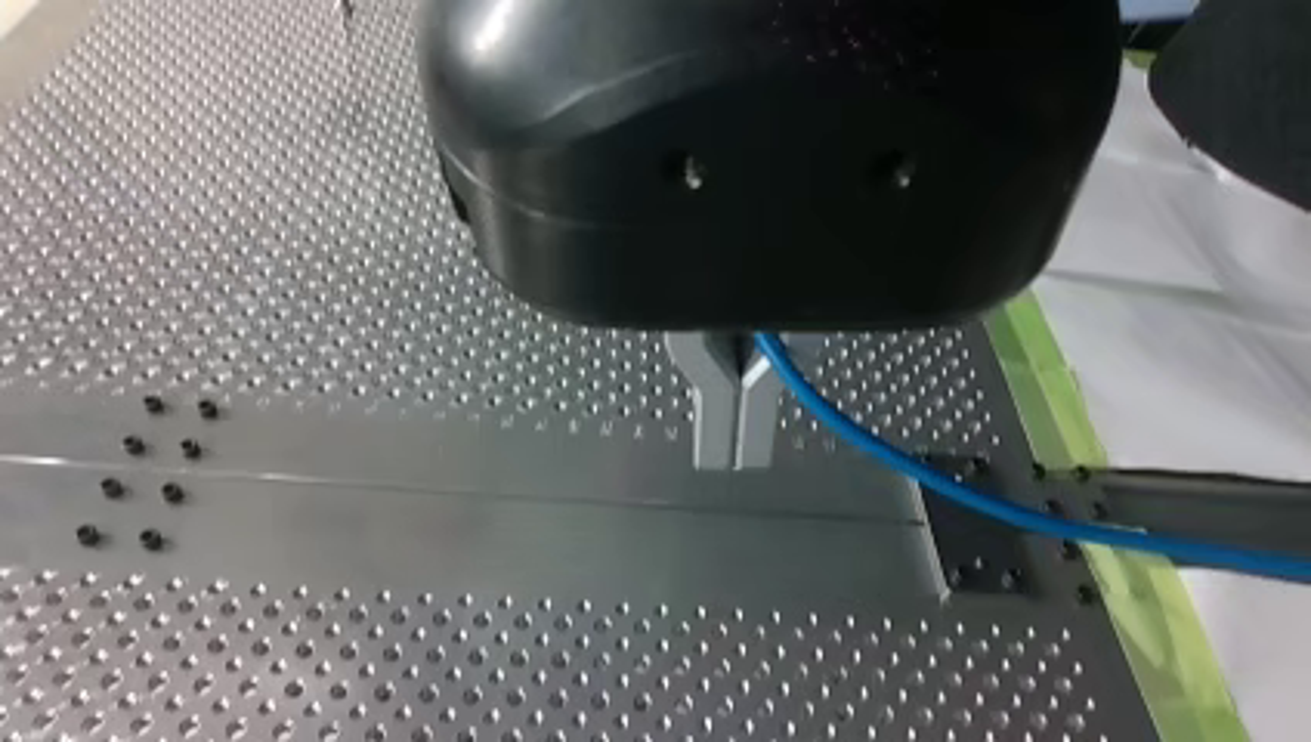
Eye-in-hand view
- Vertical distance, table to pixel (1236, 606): 0.00 m.
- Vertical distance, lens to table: 0.42 m.
